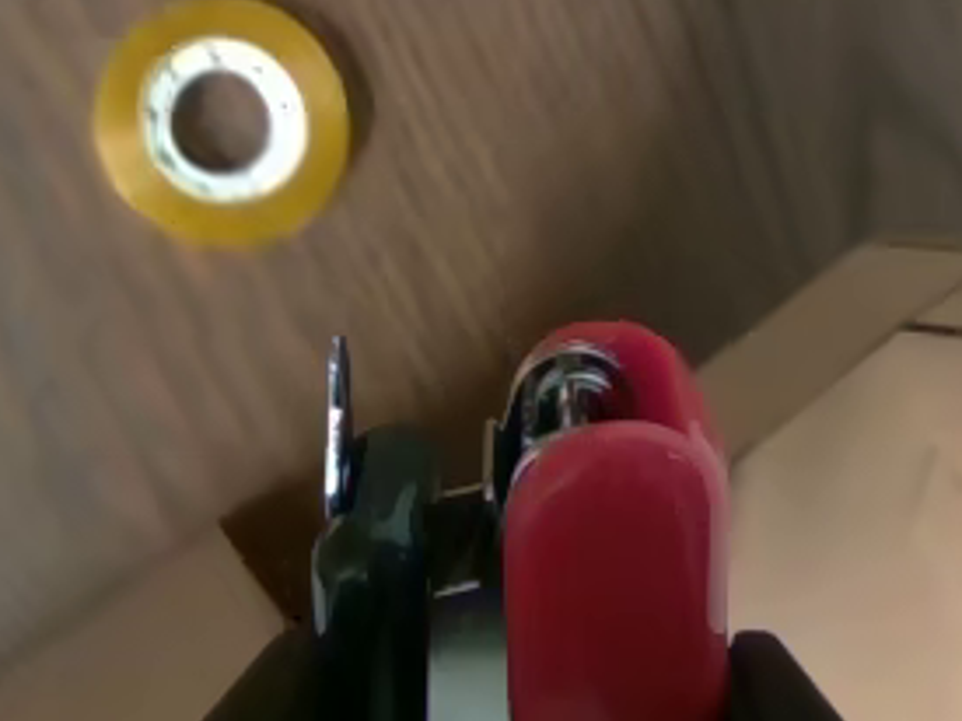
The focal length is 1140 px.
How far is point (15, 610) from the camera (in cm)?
26.6
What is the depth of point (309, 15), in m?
0.274
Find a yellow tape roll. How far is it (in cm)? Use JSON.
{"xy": [208, 36], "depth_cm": 25.0}
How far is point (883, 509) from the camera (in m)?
0.233
